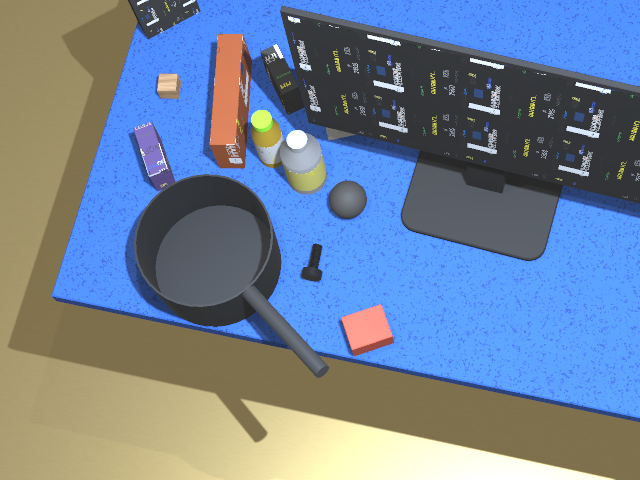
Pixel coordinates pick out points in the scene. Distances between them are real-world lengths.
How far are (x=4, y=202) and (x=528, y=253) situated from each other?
1.537 metres

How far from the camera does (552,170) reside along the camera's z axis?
170.2 centimetres

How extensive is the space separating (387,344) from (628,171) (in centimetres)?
42.7

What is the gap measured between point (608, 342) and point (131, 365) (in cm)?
130.6

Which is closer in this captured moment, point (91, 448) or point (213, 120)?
point (213, 120)

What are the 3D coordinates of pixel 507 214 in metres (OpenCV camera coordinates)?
(0.278, -0.038, 1.851)

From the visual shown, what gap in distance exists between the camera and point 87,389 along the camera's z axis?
9.097 feet

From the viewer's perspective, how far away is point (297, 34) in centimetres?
155.1

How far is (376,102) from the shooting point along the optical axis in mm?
1670

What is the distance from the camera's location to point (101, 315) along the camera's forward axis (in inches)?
111.32

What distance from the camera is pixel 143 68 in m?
2.006

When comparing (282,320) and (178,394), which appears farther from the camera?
(178,394)

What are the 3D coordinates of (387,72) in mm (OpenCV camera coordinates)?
(85, -211, 1574)

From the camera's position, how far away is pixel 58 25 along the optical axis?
309.2 cm

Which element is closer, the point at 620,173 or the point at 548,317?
the point at 620,173

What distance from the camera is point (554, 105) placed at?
151.9cm

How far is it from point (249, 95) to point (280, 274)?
301mm
